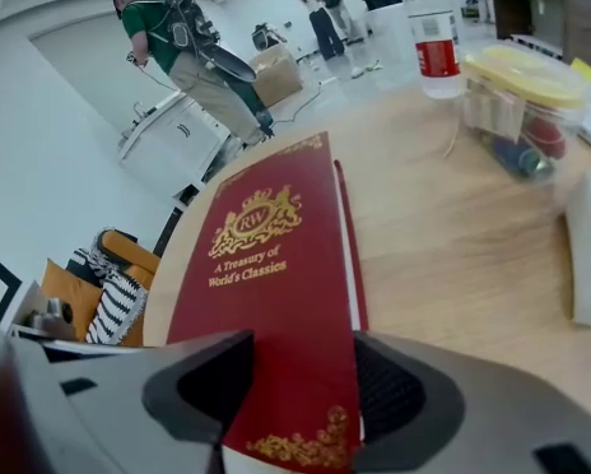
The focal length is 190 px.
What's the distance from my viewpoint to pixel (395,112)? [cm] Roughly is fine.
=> 24 cm
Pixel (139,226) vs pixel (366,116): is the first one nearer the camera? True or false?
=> false
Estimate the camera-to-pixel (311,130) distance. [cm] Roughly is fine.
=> 33 cm
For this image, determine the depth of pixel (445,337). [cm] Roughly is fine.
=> 10 cm
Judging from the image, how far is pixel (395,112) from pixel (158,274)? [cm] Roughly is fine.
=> 51 cm
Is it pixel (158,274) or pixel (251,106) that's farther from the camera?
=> pixel (251,106)
